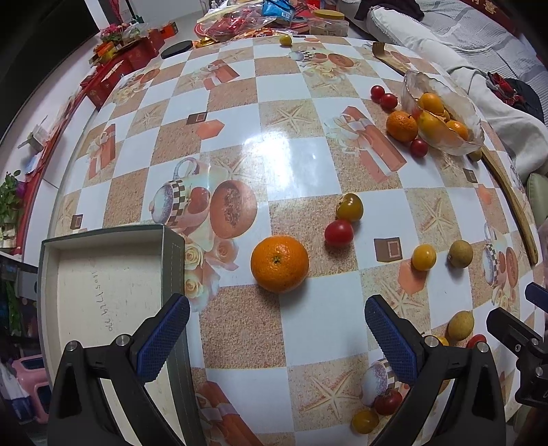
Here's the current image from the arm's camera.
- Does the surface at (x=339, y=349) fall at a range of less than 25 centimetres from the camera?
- Yes.
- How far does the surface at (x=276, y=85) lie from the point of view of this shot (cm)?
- Around 22.1 centimetres.
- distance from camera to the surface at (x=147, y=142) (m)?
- Around 0.207 metres.
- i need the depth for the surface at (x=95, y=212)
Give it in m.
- Around 0.183 metres.
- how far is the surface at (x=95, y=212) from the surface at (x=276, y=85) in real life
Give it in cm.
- Around 27.4 centimetres.
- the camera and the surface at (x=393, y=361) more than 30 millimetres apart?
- Yes.
